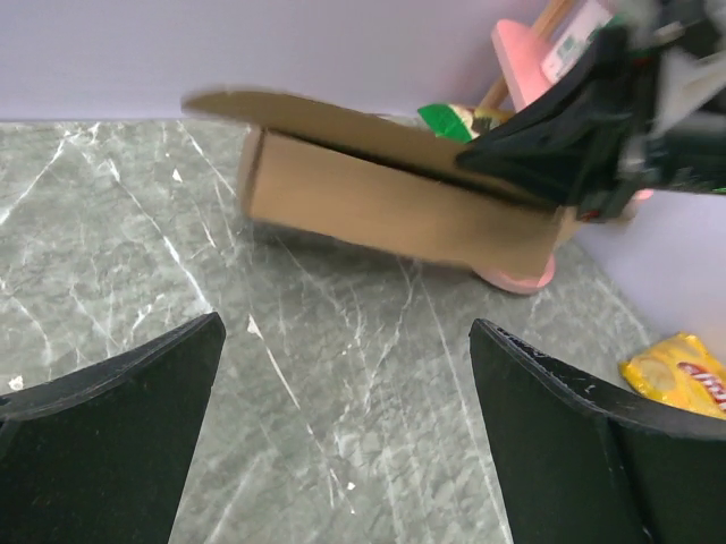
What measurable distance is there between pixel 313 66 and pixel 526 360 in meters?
0.585

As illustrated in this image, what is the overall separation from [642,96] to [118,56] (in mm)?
474

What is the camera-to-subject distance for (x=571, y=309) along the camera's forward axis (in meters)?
0.635

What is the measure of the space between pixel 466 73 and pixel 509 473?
80.2cm

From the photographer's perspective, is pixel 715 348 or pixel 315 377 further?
pixel 715 348

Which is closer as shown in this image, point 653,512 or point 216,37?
point 653,512

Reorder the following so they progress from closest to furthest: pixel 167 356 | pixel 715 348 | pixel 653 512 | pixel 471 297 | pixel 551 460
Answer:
pixel 653 512 → pixel 551 460 → pixel 167 356 → pixel 471 297 → pixel 715 348

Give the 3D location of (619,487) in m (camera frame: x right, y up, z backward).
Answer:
(0.037, -0.031, -0.063)

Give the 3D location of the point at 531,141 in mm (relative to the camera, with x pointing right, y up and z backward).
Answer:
(93, 74, -243)

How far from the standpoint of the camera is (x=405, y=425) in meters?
0.415

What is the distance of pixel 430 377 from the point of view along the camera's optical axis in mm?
459

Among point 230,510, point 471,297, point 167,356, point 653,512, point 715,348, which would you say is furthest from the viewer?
point 715,348

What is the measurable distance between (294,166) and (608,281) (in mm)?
628

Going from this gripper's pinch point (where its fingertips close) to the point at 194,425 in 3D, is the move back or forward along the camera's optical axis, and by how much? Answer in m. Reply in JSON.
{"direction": "back", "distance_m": 0.022}

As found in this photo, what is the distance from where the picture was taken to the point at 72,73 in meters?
0.439

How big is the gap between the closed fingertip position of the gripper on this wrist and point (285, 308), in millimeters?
295

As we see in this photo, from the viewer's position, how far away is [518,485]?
103 millimetres

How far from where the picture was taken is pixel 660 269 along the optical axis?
0.715 meters

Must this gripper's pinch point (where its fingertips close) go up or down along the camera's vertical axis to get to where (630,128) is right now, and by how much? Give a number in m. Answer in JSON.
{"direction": "up", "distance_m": 0.083}

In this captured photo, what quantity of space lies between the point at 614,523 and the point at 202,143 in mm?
543

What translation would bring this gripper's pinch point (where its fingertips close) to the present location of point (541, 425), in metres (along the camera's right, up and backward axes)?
(0.043, -0.013, 0.059)

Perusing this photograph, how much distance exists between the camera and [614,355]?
24.18 inches

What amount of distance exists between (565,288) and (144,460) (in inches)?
26.11

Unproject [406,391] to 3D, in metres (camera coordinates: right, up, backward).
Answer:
(0.045, -0.115, -0.438)

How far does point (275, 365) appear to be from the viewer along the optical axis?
1.301 feet

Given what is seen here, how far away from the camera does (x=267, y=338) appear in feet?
1.340

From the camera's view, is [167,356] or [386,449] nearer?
[167,356]
